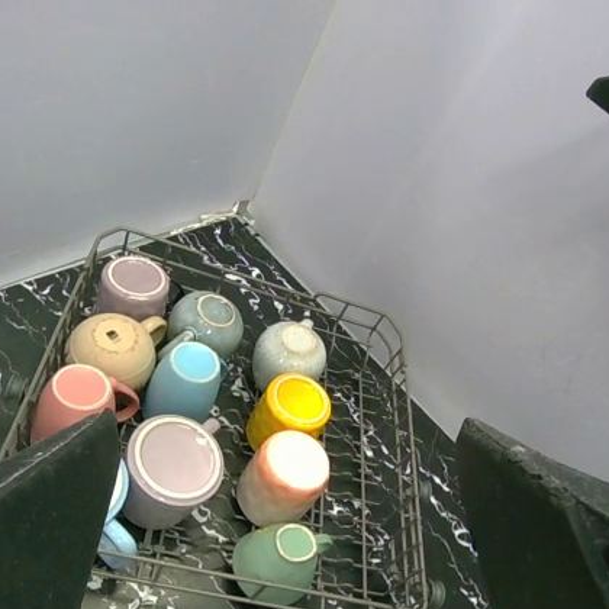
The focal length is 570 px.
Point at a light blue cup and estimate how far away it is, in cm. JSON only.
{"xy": [183, 384], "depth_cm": 62.2}
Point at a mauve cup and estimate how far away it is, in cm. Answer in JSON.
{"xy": [135, 283], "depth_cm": 69.3}
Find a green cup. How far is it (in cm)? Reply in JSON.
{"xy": [277, 551], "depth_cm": 57.0}
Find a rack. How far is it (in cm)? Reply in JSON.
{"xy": [370, 580], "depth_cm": 67.9}
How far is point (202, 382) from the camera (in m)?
0.626
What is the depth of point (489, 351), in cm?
81.2
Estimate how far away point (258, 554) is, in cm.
57.7
